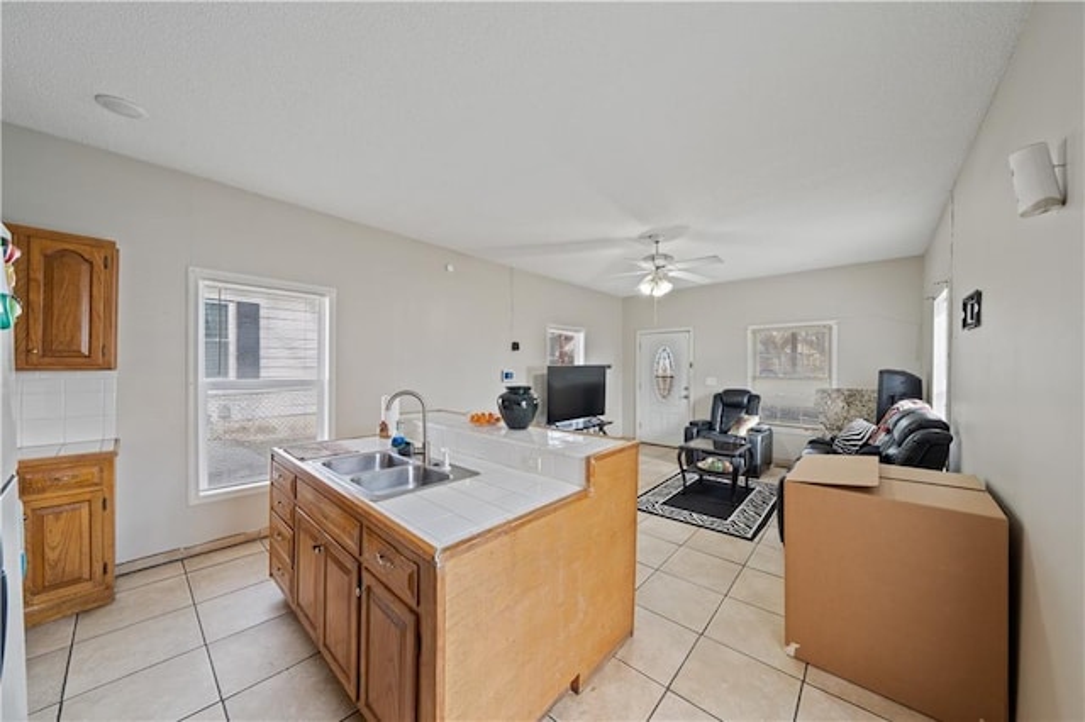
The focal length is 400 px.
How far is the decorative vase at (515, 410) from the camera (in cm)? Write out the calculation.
Endpoints: (517, 384), (517, 430)
True size ≈ 25.4 cm
Apparent size = 430 − 384 = 46 px
Depth = focal length × true size ÷ apparent size = 400 × 25.4 ÷ 46 = 220.9 cm
